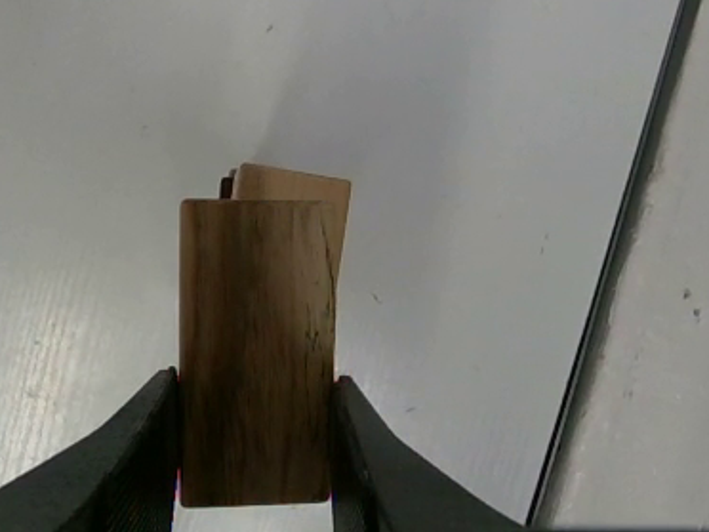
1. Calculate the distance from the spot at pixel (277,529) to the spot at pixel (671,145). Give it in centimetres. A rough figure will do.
28 centimetres
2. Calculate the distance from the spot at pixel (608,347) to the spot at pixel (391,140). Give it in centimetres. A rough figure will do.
15 centimetres
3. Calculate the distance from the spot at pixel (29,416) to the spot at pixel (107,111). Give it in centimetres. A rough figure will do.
15 centimetres
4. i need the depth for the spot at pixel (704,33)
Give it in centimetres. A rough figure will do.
40 centimetres
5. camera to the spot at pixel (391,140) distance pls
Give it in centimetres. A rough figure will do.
37 centimetres
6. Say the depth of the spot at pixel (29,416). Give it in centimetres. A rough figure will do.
33 centimetres
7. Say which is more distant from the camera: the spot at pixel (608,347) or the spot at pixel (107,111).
the spot at pixel (608,347)
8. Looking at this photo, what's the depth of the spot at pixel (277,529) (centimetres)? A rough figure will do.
36 centimetres
